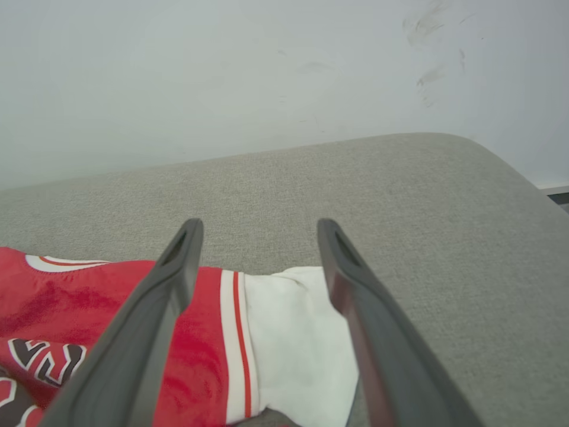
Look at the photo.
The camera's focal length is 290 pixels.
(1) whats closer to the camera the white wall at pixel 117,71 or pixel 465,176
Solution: Pixel 465,176.
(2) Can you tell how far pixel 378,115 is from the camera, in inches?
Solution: 22.6 in.
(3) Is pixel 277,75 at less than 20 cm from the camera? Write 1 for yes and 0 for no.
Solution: 0
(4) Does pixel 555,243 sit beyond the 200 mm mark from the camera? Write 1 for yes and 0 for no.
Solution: 1
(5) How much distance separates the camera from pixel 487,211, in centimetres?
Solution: 29.9 cm.
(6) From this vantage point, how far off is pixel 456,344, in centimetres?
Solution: 20.1 cm.
